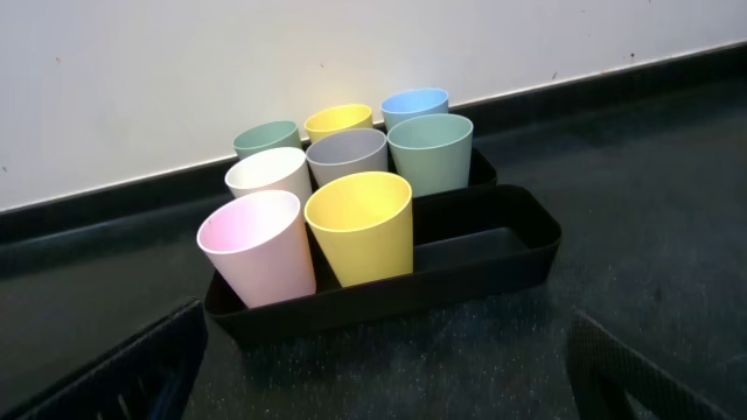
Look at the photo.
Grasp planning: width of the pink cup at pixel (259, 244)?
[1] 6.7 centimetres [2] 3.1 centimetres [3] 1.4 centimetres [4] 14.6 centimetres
[1] 6.7 centimetres
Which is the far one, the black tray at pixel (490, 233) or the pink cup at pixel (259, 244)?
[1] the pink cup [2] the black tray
[2] the black tray
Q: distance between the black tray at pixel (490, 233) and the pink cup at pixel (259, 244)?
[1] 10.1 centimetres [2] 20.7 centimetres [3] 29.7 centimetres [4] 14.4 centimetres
[2] 20.7 centimetres
